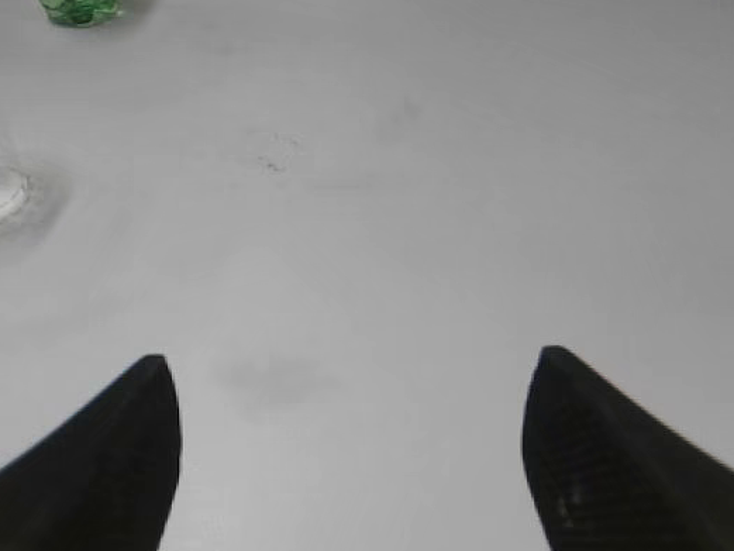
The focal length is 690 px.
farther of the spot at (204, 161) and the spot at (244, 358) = The spot at (204, 161)
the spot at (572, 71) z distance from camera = 52.1cm
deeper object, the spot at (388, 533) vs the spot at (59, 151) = The spot at (59, 151)
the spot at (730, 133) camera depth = 47.6cm
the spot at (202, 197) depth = 44.3cm
